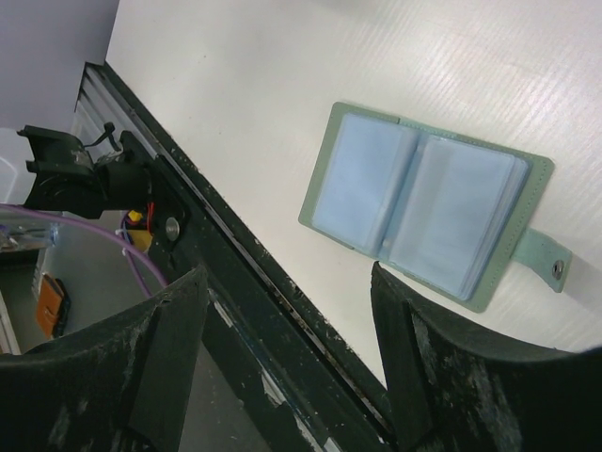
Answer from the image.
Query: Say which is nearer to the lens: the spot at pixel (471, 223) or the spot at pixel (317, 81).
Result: The spot at pixel (471, 223)
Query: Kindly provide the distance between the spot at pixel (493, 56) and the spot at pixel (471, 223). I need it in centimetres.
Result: 10.4 cm
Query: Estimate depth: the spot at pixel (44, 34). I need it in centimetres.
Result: 56.0 cm
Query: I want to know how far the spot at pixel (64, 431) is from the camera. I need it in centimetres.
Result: 6.2 cm
